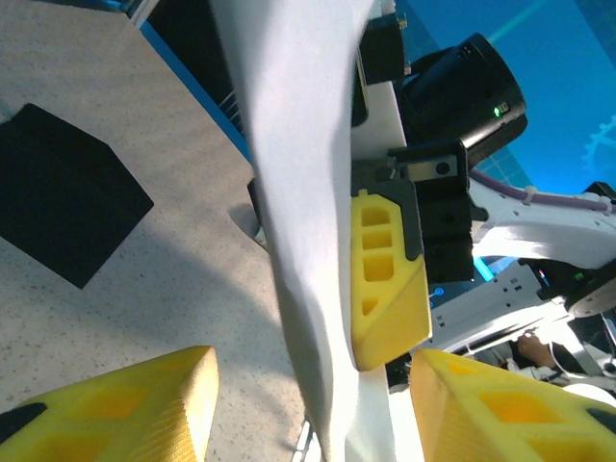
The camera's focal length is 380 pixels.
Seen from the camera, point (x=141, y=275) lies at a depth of 44.0 centimeters.
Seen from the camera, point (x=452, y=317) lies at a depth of 48.7 centimeters.
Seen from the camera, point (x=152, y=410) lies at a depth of 6.3 centimeters.
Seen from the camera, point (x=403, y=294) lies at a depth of 11.7 centimeters.
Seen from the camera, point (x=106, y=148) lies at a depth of 44.9 centimeters.
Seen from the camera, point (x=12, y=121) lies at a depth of 41.7 centimeters.
